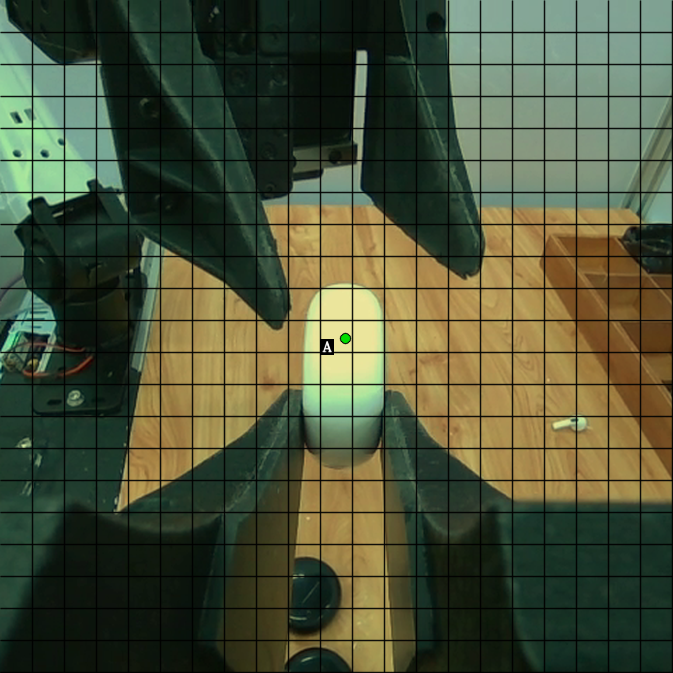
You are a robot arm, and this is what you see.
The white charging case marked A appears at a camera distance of 12.9cm.
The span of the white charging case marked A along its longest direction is 4.6cm.
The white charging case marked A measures 2.0cm across.
